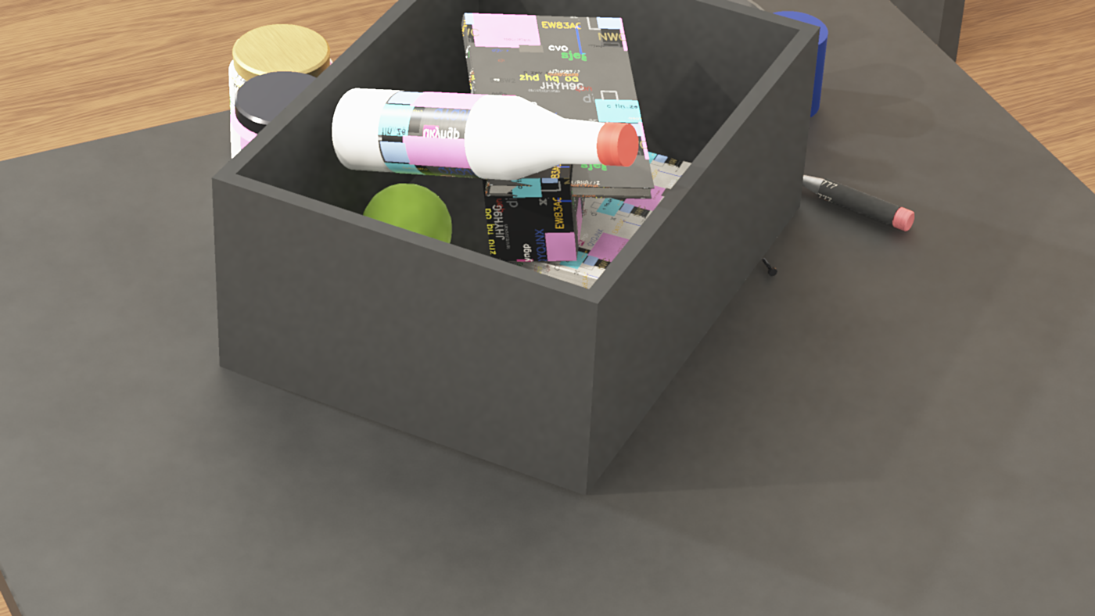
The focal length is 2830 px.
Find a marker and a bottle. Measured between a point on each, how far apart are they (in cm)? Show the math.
Marker: at (860, 202), depth ≈ 226.3 cm
Bottle: at (468, 135), depth ≈ 200.8 cm
Offset in the image plane ≈ 30.9 cm
Depth offset = 226.3 - 200.8 = 25.5 cm
Total distance = sqrt(offset in the image plane^2 + depth offset^2) = sqrt(30.9^2 + 25.5^2) = 40.1 cm
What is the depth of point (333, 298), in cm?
199.6
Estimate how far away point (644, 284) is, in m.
1.966
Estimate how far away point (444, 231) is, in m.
2.149
